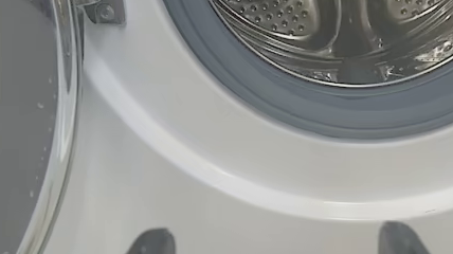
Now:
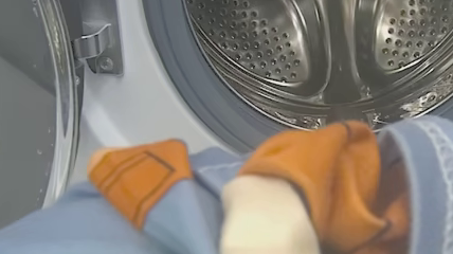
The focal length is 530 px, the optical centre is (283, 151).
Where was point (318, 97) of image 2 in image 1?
[327, 51]
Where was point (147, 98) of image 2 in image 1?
[153, 52]
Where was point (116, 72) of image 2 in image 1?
[118, 22]
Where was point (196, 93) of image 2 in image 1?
[205, 45]
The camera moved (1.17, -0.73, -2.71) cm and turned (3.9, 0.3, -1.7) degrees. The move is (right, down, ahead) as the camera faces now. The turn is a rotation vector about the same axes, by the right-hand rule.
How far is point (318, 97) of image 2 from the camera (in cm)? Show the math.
Same point in image 1: (327, 51)
Lens distortion: small
Without the rotation = (327, 51) rotated by (-3.9, -0.3, 1.7) degrees = (326, 89)
Disparity in x = 326 - 318 = 8 px, too small to triangulate
Depth by eye ≈ 48.5 cm
